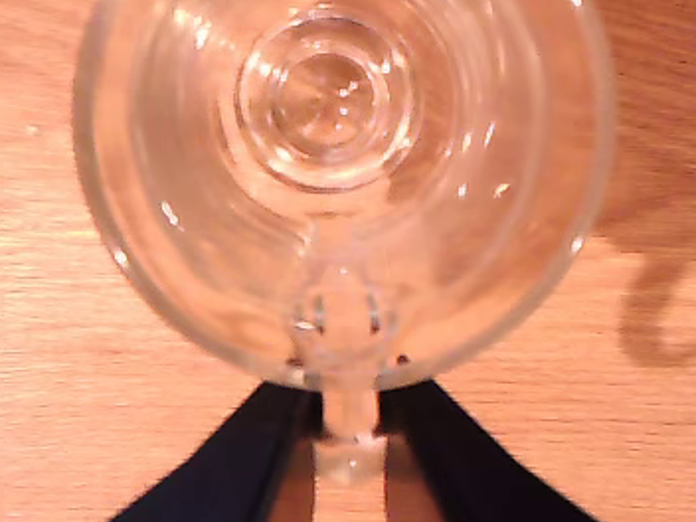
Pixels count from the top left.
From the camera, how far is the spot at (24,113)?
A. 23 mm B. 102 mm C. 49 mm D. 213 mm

D

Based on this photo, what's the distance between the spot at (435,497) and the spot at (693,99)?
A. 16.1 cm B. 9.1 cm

A

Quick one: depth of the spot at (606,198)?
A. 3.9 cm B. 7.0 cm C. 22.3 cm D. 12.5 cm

C

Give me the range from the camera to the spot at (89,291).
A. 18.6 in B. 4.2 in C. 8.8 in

C

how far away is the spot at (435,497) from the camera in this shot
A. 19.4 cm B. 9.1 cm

B

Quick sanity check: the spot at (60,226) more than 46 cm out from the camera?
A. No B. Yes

A

